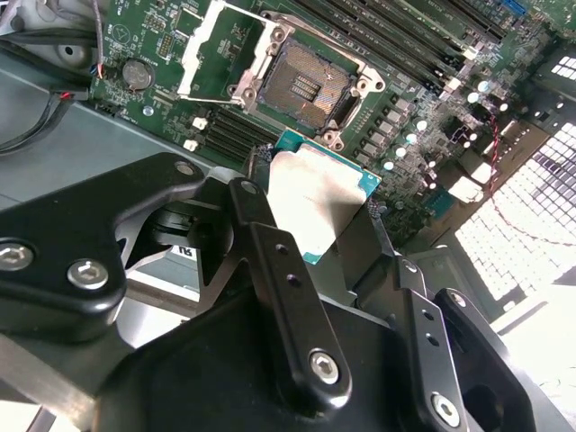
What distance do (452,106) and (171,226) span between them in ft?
0.822

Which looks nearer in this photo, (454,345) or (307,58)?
(454,345)

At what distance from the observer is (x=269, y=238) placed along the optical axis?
90mm

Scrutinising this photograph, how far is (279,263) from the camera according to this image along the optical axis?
0.270 feet

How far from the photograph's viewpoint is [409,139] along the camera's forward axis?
0.921 ft

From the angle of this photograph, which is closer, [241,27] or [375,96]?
[241,27]

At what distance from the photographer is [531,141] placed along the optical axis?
0.861 ft

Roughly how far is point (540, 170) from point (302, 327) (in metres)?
0.256

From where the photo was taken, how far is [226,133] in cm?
28.6

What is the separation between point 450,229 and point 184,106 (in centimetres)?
24.2

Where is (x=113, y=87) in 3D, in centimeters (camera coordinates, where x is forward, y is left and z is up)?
(26.8, 13.2, 9.6)

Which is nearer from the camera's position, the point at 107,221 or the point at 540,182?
the point at 107,221

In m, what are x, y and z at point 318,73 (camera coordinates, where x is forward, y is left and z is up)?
(0.258, -0.022, 0.102)

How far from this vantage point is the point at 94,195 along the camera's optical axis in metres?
0.080

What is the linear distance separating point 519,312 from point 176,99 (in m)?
0.275

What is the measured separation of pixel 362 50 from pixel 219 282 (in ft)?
0.702

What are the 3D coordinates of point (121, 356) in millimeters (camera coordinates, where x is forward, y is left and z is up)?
(62, 29, -25)

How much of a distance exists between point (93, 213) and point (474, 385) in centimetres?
10.5

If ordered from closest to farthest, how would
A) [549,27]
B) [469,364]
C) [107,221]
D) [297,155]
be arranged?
[107,221] < [469,364] < [297,155] < [549,27]

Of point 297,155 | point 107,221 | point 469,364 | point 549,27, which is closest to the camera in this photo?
point 107,221

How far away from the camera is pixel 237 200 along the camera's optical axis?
0.341 feet

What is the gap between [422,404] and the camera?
2.61 inches

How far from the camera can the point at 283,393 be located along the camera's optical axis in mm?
61
